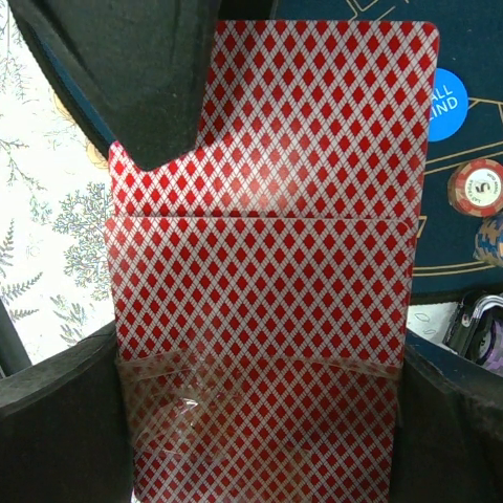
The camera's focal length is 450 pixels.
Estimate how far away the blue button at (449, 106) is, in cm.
31.2
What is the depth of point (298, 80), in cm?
8.8
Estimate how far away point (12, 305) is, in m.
0.334
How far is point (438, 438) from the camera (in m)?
0.077
